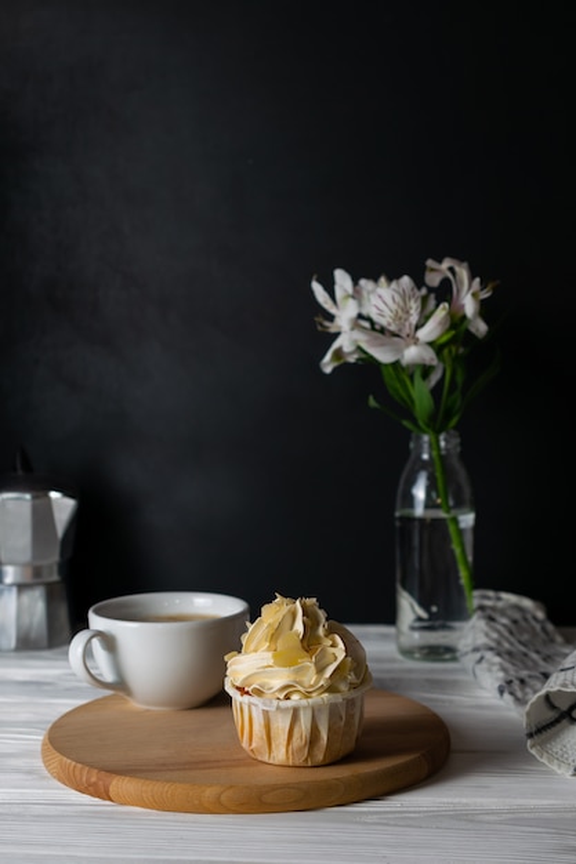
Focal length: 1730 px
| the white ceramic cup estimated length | 11 cm |
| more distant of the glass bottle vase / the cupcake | The glass bottle vase |
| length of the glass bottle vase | 17 cm |
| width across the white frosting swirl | 8 cm |
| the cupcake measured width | 8 cm |
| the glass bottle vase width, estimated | 6 cm |
